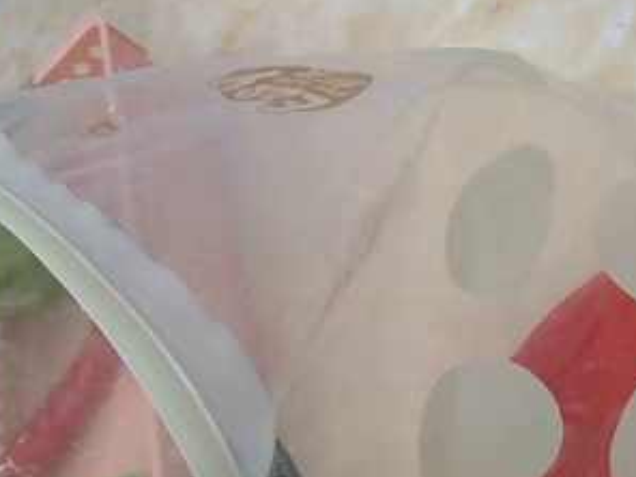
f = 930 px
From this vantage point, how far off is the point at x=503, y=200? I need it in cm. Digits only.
19.4
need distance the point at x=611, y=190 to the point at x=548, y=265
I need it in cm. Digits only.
2.5
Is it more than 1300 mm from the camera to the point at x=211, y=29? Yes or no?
No.
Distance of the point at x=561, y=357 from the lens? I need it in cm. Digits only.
18.2
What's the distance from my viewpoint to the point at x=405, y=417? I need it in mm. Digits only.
167
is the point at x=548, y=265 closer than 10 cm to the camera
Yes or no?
No.
